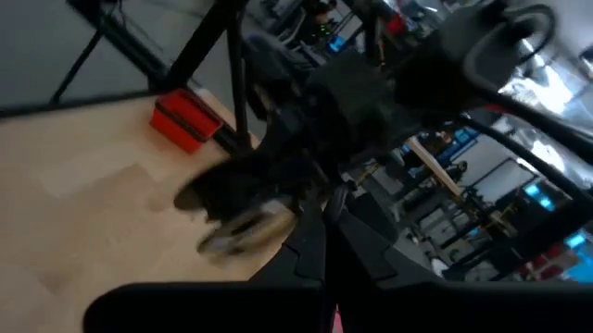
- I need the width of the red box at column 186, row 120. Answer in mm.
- 112 mm.
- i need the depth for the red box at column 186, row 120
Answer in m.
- 0.565 m.
